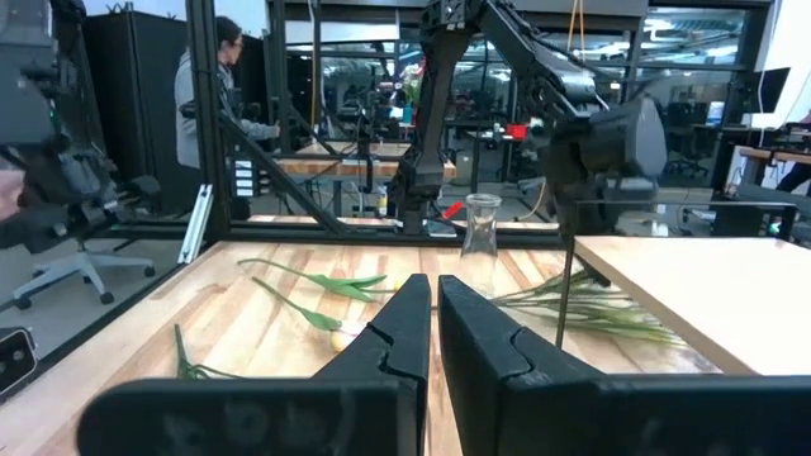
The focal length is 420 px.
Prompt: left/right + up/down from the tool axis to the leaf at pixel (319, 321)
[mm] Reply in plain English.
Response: Roughly 110 mm left and 221 mm down.

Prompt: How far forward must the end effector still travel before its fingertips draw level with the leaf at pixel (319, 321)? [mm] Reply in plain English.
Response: It's 319 mm.

